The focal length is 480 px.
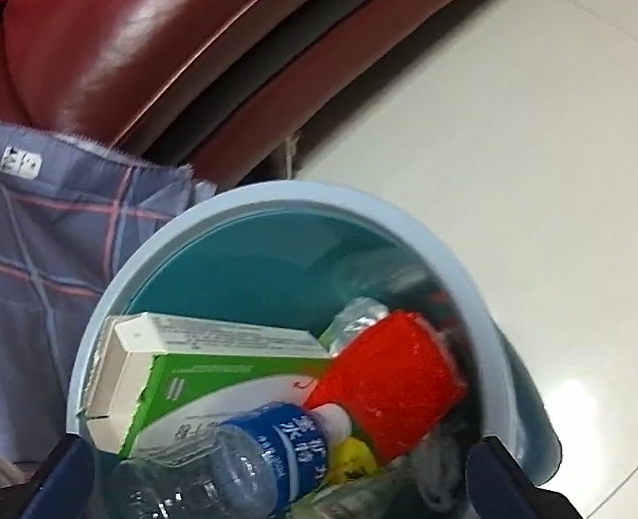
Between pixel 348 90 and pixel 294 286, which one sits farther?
pixel 348 90

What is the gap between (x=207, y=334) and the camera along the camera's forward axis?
263mm

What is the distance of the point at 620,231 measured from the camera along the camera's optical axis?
22.42 inches

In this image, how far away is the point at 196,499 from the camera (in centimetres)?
22.2

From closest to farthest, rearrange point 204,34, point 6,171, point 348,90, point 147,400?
point 147,400 < point 6,171 < point 204,34 < point 348,90

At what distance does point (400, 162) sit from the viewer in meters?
0.728

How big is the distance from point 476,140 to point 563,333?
12.39 inches

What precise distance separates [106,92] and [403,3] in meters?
0.415

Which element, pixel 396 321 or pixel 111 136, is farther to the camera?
pixel 111 136

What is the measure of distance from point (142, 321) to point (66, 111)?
1.033ft

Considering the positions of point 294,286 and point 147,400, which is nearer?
point 147,400

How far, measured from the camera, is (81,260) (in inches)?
16.47

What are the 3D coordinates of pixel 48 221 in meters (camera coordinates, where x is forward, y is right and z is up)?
(0.412, -0.260, 0.043)

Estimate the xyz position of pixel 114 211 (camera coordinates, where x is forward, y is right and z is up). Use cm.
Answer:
(48.4, -22.0, 5.5)

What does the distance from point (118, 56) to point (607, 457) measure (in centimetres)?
71.7

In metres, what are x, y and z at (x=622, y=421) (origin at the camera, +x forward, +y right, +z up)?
(0.488, 0.387, -0.187)

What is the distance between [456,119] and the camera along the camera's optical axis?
719mm

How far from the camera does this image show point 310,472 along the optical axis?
0.839 ft

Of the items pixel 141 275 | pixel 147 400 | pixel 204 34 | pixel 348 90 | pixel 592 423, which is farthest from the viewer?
pixel 348 90

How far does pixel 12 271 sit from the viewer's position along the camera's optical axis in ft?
0.903

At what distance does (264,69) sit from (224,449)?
17.84 inches

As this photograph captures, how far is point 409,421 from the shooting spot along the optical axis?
10.80 inches

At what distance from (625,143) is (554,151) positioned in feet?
0.397
